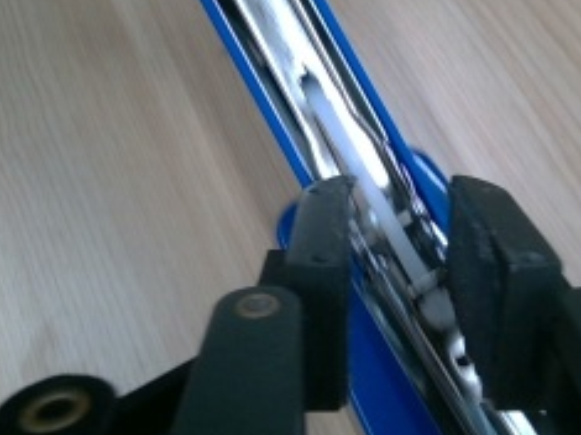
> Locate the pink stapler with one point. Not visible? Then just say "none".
none
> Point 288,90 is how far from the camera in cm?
10.4 cm.
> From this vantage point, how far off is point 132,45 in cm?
18.4 cm.
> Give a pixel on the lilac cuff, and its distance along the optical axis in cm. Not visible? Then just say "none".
none
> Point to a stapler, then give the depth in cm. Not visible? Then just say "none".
330,109, 10.3 cm
